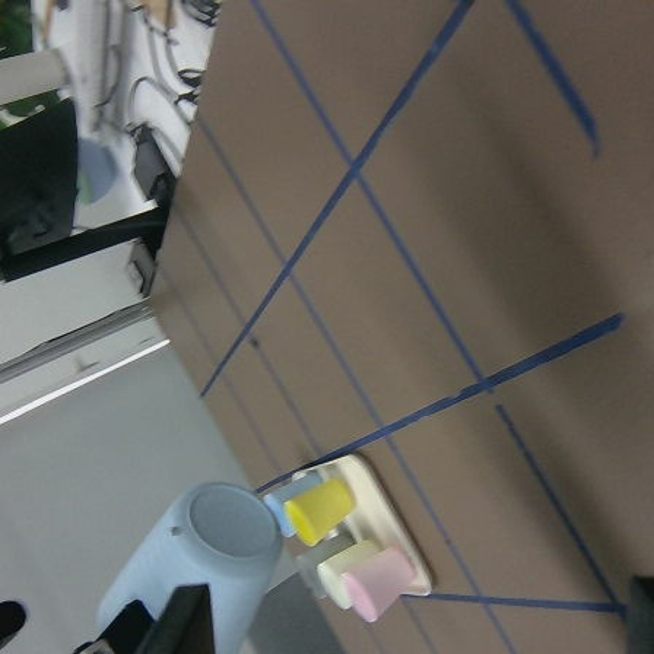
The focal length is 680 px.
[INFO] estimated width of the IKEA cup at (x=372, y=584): 0.069 m
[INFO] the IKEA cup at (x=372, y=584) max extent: 0.100 m
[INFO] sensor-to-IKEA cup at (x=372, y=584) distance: 0.927 m
